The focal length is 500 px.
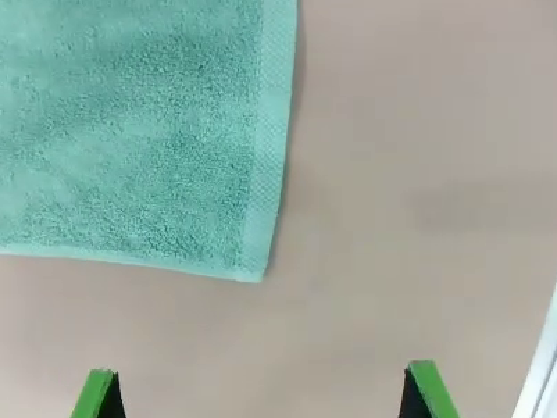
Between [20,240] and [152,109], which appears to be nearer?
[152,109]

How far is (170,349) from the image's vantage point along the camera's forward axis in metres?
0.304

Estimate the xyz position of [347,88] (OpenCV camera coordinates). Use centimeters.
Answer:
(3.5, -6.0, 24.5)

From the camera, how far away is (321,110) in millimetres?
250

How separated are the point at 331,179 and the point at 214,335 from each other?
11.9 cm

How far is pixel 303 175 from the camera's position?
262mm

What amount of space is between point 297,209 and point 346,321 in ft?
0.247

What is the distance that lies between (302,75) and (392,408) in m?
0.217

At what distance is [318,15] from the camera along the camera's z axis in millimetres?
234

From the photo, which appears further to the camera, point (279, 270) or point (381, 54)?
point (279, 270)

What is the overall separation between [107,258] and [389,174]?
0.552 ft

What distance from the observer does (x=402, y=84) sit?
243mm

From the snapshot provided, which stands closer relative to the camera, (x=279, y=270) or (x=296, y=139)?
(x=296, y=139)

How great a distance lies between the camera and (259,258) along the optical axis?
279 millimetres

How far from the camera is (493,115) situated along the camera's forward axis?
244mm

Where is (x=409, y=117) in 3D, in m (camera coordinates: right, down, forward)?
(0.066, -0.047, 0.248)

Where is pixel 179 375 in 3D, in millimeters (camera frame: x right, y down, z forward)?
(-64, 108, 311)

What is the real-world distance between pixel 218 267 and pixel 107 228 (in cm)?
6.8

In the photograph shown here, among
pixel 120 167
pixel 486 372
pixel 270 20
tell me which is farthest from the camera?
pixel 486 372

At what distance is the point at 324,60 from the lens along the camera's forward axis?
242mm

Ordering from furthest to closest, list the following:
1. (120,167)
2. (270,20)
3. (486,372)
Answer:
(486,372), (120,167), (270,20)

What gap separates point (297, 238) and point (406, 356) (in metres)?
0.103

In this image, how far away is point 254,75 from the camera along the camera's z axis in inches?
9.66
